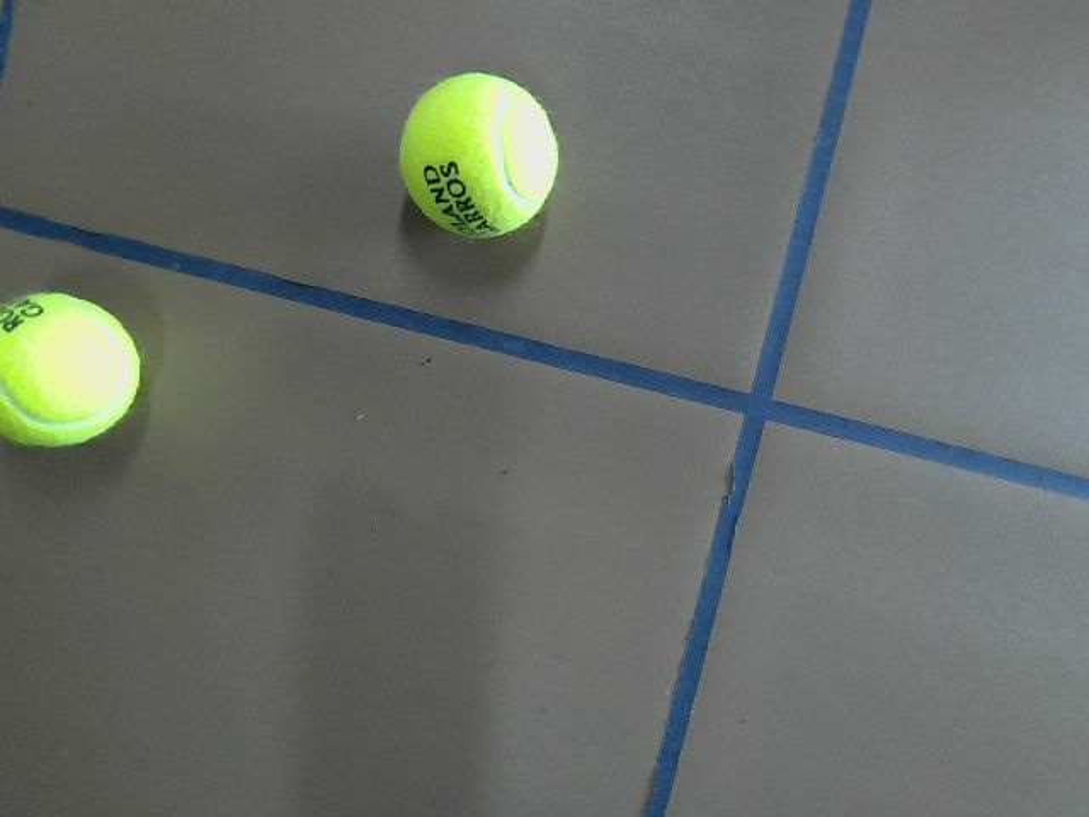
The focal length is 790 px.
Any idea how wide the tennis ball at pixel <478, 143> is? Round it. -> about 7 centimetres
